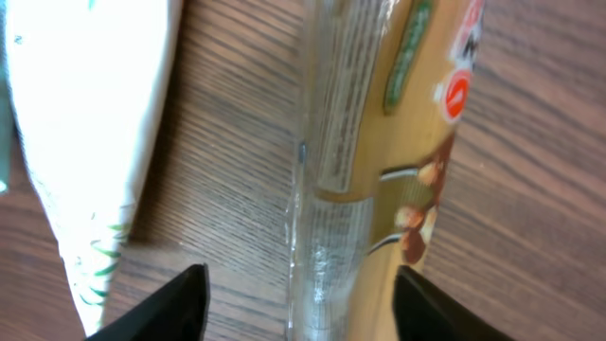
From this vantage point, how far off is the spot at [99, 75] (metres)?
0.114 metres
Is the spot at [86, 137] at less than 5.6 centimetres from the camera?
no
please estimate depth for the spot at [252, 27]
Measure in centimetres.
14.4 centimetres
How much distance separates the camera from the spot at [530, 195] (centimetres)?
15.0 centimetres
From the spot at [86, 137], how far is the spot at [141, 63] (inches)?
1.6 inches
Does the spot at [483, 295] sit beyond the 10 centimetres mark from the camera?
yes
